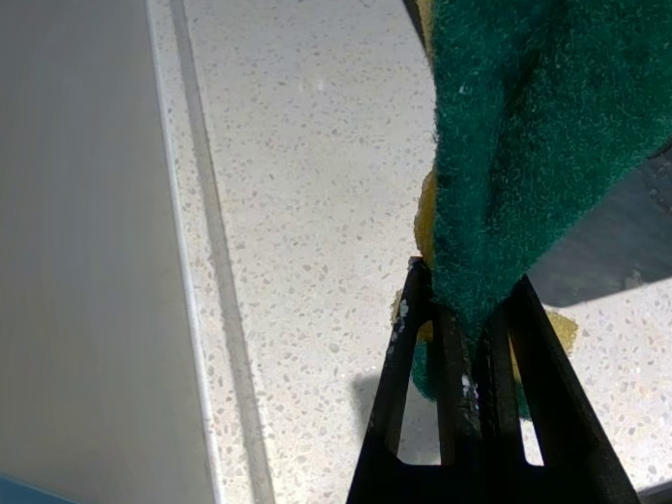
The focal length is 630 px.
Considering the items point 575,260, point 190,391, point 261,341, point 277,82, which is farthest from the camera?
point 575,260

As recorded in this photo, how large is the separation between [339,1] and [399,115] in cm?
12.2

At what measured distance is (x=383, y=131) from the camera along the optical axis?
1.384 ft

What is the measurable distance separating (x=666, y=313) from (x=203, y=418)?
9.75 inches

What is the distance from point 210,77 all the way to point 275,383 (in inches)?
8.95

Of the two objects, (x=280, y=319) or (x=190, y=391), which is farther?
(x=280, y=319)

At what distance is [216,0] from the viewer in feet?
1.623

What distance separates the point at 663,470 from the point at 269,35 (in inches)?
15.10

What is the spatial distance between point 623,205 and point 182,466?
54.3cm

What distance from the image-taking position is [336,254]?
37.8 cm

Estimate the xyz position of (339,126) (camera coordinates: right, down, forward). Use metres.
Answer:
(0.004, -0.083, 0.426)

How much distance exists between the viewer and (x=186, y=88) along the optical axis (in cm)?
39.8

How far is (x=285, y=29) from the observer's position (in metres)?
0.476

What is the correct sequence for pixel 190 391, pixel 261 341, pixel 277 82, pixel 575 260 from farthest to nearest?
pixel 575 260 → pixel 277 82 → pixel 261 341 → pixel 190 391

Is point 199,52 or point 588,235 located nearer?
point 199,52

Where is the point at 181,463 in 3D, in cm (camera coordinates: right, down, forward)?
(-5.6, 7.7, 23.1)

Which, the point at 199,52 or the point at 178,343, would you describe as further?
the point at 199,52

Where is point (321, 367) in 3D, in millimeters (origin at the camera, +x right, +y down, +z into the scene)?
(-7, 63, 345)

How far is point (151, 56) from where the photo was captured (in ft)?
1.305

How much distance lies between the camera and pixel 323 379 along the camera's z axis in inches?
13.44

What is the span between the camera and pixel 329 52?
46.2 centimetres

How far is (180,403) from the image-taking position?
0.257 metres

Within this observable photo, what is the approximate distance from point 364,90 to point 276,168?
87 millimetres
